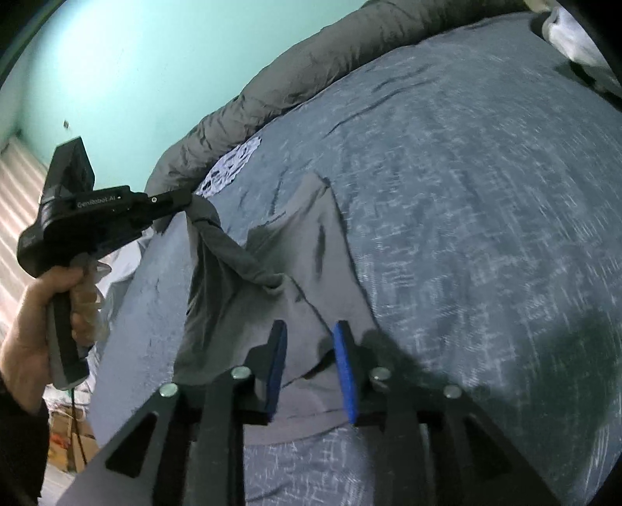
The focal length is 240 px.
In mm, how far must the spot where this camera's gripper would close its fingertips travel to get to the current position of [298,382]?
49

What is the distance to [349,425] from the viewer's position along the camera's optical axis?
0.117m

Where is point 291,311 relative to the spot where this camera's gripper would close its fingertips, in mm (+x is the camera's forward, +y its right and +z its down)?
(57, -16, -2)

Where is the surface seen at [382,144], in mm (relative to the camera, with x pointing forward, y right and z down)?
(231, 79, -135)

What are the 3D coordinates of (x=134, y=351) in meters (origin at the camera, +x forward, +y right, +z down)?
(0.434, -0.424, 0.202)

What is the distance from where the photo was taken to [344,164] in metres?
0.256

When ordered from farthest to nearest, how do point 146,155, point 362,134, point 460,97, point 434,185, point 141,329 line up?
point 146,155 → point 141,329 → point 362,134 → point 460,97 → point 434,185

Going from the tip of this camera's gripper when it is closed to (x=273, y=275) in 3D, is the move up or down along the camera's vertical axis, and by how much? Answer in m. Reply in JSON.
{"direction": "up", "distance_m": 0.029}

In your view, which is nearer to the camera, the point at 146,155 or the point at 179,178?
the point at 179,178

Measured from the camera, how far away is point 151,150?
1.078 m

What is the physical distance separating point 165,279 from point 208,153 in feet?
1.679

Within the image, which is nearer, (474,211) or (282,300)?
(474,211)

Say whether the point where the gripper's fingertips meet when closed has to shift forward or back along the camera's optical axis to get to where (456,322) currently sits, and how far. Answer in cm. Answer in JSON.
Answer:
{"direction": "back", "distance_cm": 2.0}

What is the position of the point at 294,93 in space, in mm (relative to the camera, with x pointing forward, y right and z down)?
(578, -47, -518)

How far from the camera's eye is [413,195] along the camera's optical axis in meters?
0.169

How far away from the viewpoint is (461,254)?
123 millimetres

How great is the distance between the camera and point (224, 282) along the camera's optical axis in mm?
245

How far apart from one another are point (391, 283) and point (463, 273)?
1.90 inches

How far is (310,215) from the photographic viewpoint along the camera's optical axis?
239mm

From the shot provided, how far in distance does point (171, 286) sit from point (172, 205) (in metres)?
0.315

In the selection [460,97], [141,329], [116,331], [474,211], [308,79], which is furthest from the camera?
[116,331]

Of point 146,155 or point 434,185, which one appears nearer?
point 434,185

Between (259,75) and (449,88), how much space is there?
2.466ft

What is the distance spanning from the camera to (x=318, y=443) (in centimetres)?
12.1

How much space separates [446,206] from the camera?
144mm

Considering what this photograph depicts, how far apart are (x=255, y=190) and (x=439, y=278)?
0.353m

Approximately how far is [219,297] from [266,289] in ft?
0.227
